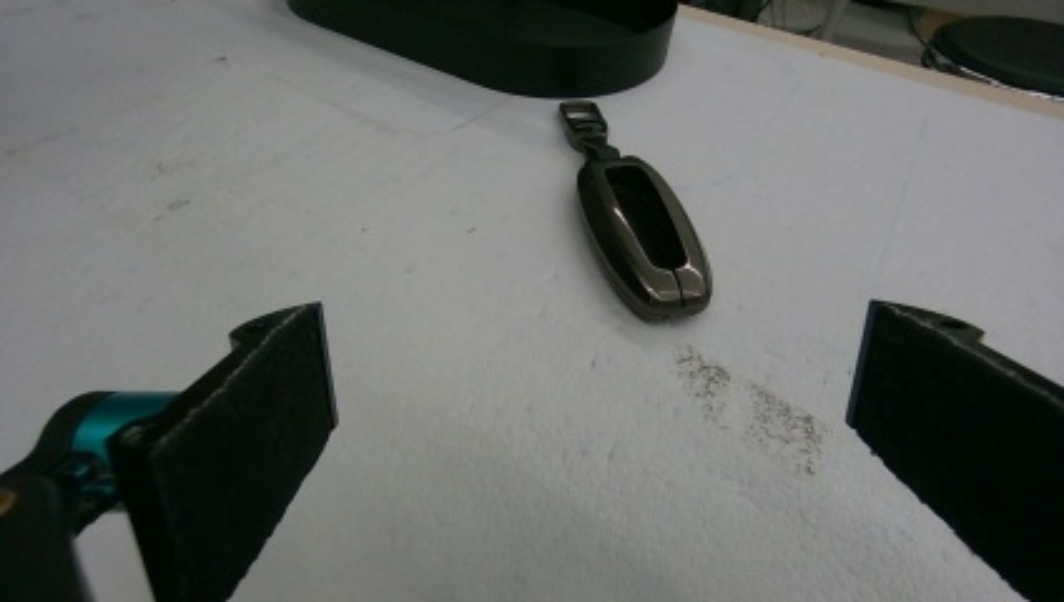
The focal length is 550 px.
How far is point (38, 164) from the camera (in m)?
0.25
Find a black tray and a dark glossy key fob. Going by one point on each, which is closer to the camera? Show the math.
Black tray: at (555, 48), depth ~ 28.5 cm
Dark glossy key fob: at (641, 232), depth ~ 20.3 cm
Comparison: 20.3 < 28.5
Answer: dark glossy key fob
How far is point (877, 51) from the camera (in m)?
1.94
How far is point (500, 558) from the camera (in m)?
0.14
